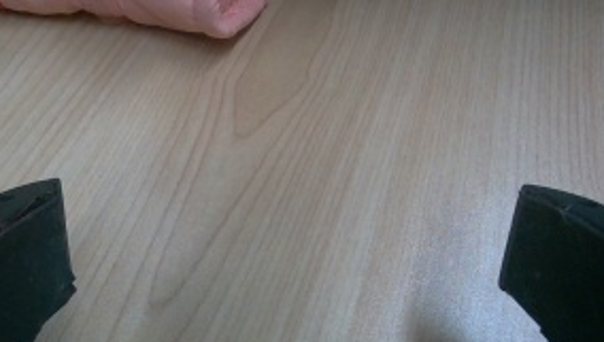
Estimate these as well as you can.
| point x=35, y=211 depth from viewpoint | 7 cm |
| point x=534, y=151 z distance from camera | 14 cm |
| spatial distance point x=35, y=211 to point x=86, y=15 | 14 cm |
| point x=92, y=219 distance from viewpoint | 12 cm |
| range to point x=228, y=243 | 12 cm |
